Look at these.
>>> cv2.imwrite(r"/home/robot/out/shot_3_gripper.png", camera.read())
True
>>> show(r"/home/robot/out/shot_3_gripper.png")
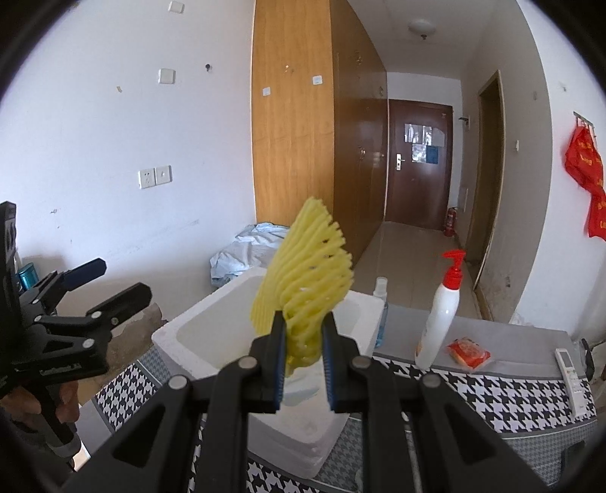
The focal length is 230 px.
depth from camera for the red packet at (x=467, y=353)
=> 0.29 m
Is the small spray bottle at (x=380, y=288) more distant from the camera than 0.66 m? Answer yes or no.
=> no
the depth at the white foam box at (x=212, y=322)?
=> 0.22 m
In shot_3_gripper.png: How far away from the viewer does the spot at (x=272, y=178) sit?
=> 1.42 m
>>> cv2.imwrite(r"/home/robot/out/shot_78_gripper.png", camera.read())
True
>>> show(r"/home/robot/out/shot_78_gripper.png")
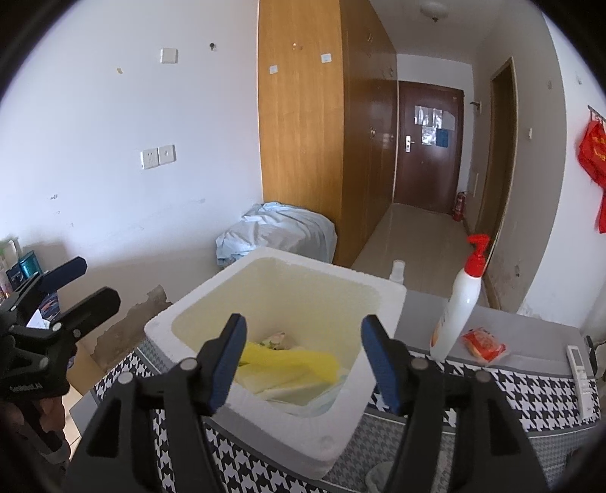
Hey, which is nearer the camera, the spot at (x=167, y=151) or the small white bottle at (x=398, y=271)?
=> the small white bottle at (x=398, y=271)
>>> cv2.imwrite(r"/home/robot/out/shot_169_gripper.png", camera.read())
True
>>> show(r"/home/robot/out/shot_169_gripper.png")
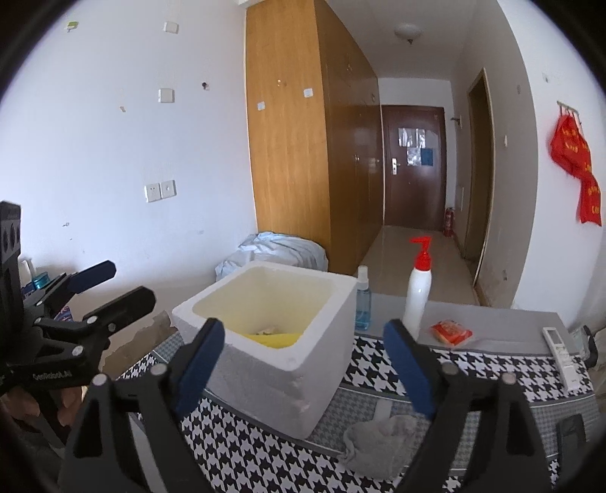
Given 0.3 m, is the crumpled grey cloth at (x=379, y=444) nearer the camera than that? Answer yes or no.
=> yes
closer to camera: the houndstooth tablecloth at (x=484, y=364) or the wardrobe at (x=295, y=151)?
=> the houndstooth tablecloth
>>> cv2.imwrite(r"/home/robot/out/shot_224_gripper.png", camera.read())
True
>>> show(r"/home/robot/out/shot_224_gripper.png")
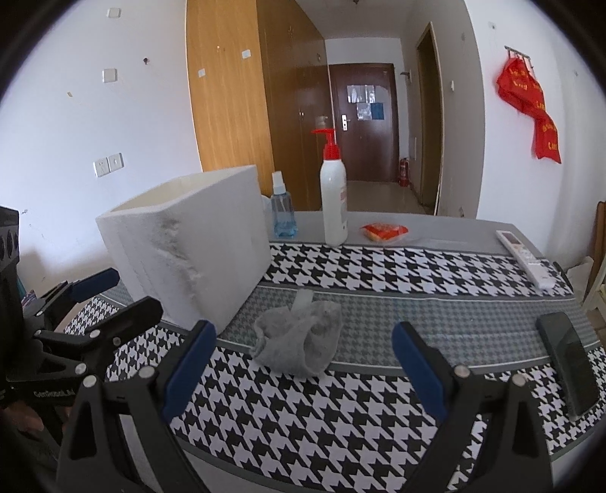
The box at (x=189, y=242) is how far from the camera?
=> 0.19 m
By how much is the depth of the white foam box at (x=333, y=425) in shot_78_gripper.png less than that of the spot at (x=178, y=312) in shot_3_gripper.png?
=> 1.02 m
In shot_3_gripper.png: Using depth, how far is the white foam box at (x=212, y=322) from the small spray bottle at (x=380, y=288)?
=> 0.23 m
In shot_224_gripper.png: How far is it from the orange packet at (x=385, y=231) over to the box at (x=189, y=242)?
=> 0.30 m
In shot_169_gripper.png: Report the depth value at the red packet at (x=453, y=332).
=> 0.34 m
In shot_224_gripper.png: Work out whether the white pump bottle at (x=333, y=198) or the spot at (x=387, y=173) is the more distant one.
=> the spot at (x=387, y=173)
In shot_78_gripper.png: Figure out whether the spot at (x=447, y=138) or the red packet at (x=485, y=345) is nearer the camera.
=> the red packet at (x=485, y=345)
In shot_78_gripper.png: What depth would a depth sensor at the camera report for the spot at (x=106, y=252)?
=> 0.70 m
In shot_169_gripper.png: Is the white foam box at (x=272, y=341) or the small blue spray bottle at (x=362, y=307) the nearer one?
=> the white foam box
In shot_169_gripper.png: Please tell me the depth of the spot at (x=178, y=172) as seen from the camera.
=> 1.01 m
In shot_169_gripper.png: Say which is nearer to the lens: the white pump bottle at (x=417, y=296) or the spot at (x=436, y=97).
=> the white pump bottle at (x=417, y=296)
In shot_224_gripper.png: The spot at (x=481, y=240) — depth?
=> 0.35 m
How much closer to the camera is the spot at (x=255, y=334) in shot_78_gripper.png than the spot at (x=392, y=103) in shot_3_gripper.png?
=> 2.44 m
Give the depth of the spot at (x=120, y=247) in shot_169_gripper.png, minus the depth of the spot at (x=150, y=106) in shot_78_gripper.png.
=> 0.13 m
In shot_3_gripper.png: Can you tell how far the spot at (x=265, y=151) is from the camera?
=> 1.36 m
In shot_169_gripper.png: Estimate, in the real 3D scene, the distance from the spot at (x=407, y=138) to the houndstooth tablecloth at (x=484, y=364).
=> 3.52 m
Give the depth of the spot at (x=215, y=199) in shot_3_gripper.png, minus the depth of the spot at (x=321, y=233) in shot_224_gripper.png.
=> 0.79 m
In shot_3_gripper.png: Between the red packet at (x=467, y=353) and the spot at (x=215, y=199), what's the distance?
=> 1.30 m
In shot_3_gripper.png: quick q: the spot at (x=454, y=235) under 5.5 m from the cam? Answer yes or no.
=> yes
